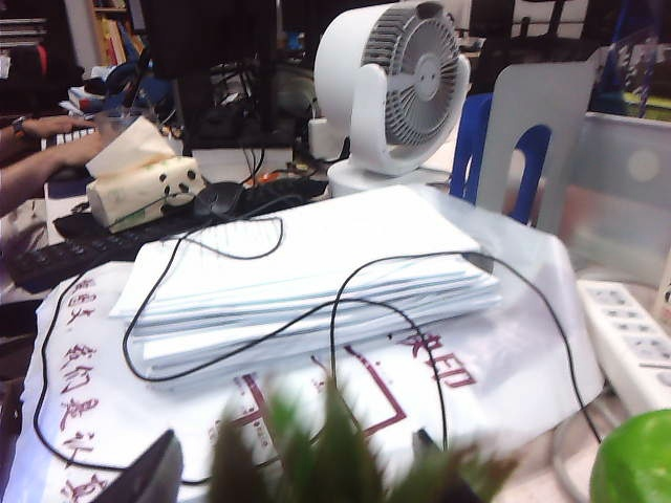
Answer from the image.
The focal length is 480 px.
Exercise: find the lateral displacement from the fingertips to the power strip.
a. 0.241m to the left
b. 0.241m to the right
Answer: b
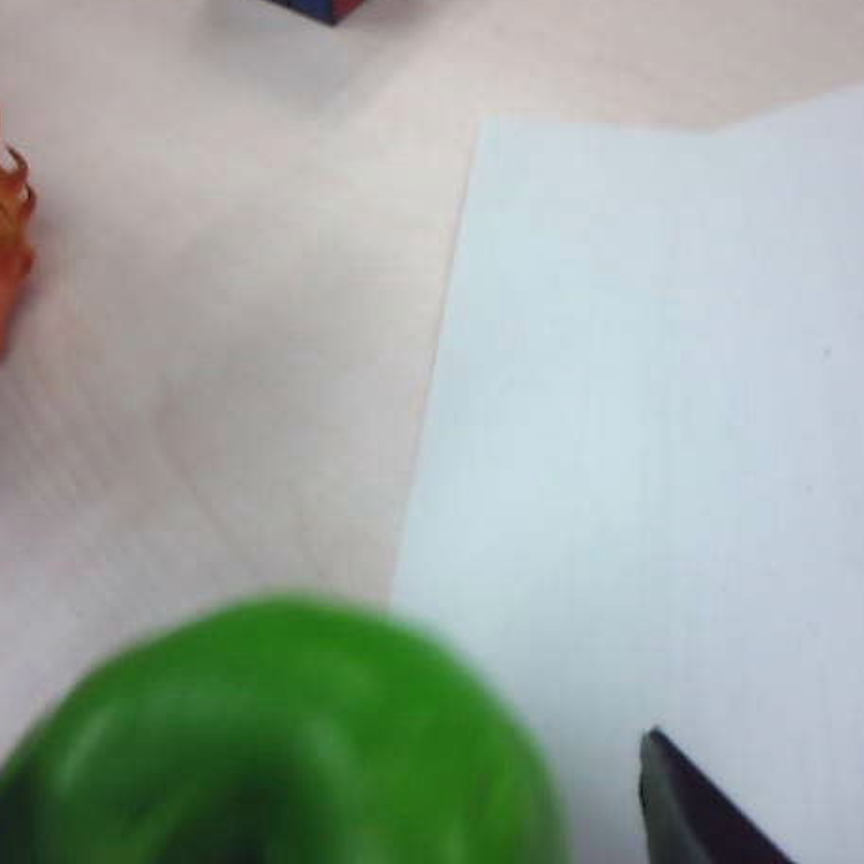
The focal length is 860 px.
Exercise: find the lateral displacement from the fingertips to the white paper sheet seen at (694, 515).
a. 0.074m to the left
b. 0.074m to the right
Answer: b
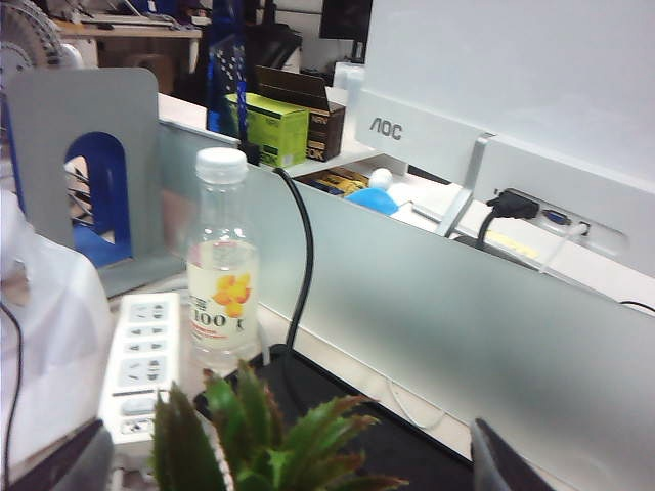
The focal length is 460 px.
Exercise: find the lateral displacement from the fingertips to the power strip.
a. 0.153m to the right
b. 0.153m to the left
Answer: b
